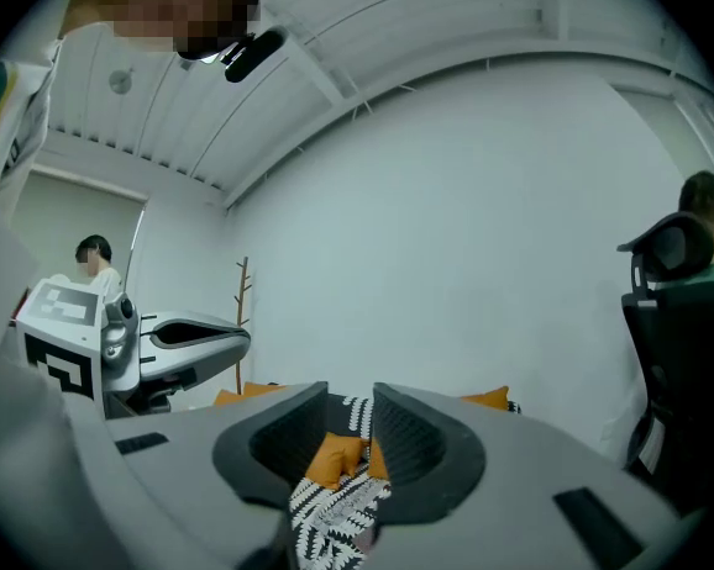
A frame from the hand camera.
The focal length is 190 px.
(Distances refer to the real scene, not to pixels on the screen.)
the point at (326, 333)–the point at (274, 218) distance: 111.0 centimetres
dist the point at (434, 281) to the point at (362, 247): 42.2 centimetres
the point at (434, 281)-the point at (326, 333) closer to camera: The point at (434, 281)
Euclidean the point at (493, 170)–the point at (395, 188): 51.3 centimetres
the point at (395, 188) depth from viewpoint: 96.6 centimetres
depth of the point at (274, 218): 148.3 centimetres
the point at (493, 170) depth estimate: 71.6 centimetres
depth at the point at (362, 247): 101.0 centimetres
